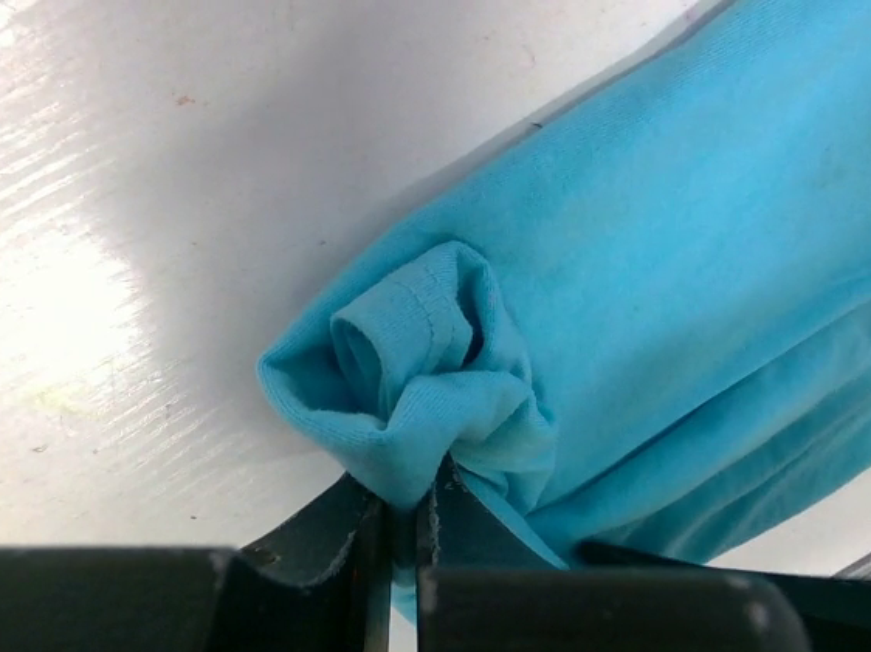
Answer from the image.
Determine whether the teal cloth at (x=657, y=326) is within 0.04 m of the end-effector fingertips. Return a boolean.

false

